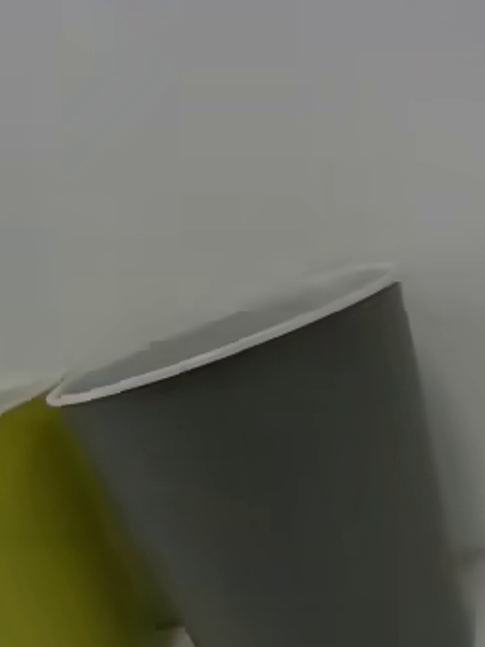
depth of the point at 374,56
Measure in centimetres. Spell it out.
forty-five centimetres
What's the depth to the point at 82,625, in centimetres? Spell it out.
forty-four centimetres
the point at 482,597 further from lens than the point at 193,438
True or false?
true
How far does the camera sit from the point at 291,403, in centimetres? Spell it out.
thirty-one centimetres
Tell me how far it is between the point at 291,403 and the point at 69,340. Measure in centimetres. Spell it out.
twenty-seven centimetres
